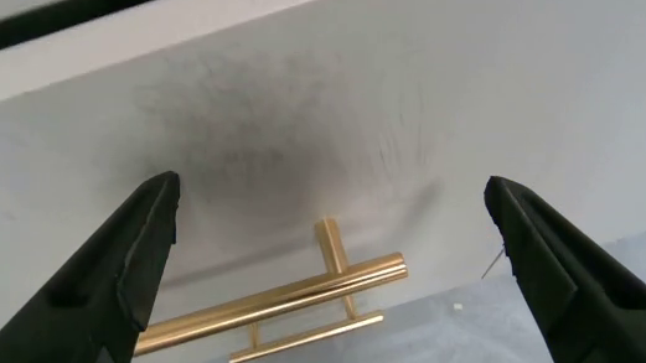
Query: Estimate depth: pixel (636, 309). Give it in m.
Result: 0.077
Query: How far is pixel (284, 138) from pixel (459, 167) in m?
Result: 0.080
Query: How far from pixel (175, 112) is pixel (451, 58) in m?
Result: 0.082
Query: So how far away from us is pixel (451, 58) in this picture in m?
Result: 0.124
